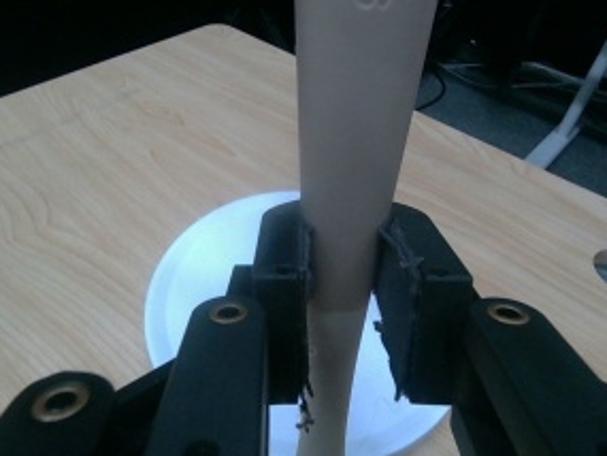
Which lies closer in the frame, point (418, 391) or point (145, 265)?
point (418, 391)

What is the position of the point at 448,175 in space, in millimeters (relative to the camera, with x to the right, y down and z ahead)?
(132, -48, 425)

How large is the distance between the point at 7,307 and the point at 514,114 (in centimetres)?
173.2

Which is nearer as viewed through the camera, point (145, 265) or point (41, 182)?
point (145, 265)

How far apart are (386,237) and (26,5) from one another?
4.948ft

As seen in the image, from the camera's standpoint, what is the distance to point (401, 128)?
77mm

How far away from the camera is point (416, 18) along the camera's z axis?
65 millimetres

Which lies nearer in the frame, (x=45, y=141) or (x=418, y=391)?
(x=418, y=391)

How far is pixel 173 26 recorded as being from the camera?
5.236 ft

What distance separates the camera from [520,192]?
41.5 centimetres

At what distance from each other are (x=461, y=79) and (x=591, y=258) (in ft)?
5.354

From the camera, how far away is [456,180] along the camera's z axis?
42.2 cm

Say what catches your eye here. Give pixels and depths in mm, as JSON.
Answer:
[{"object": "spatula", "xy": [346, 180], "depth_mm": 81}]

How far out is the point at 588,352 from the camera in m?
0.306

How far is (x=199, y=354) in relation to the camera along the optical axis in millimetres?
62

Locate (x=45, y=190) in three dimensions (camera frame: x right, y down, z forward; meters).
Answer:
(-0.212, -0.031, 0.375)

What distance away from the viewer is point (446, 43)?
196.2 cm

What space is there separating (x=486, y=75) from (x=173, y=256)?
6.094ft
